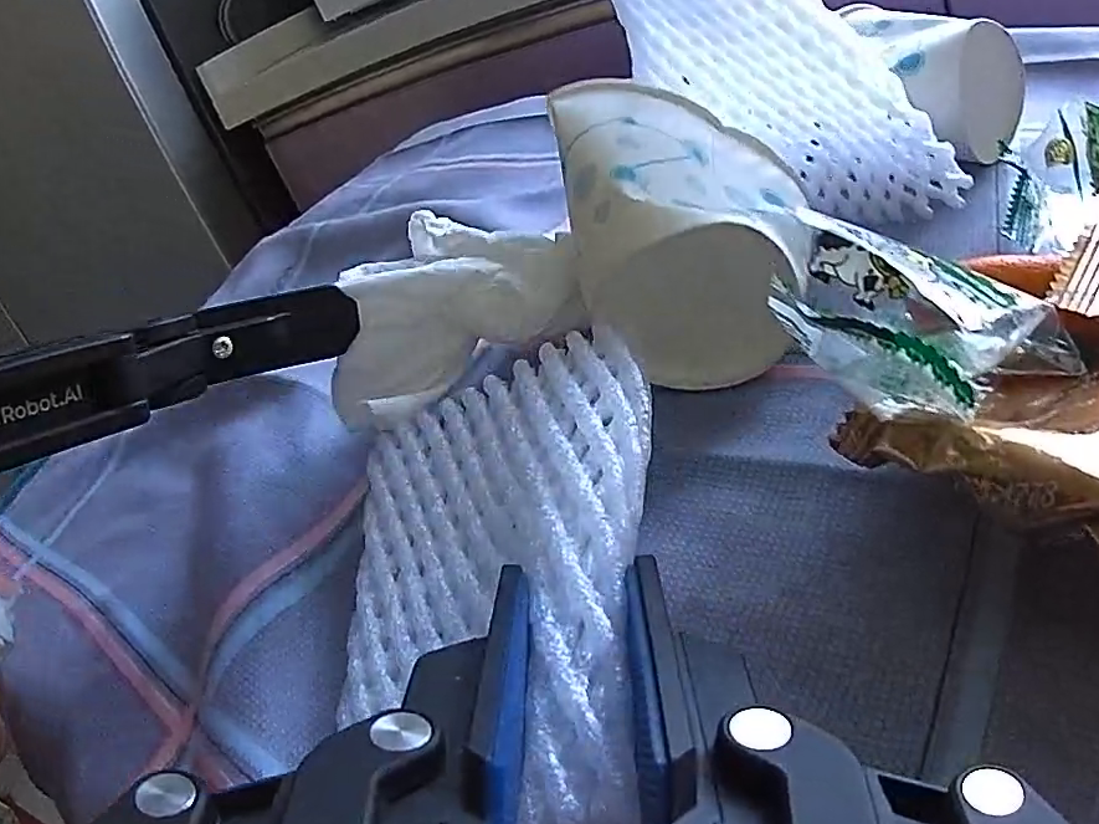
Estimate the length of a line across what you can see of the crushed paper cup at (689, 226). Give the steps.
Actual size ≈ 7.7 cm
Edges: (666, 91), (718, 387)
Size in the image = √((718 − 666)² + (387 − 91)²) = 301 px
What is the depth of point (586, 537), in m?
0.126
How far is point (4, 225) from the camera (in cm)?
85.4
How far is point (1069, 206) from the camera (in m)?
0.181
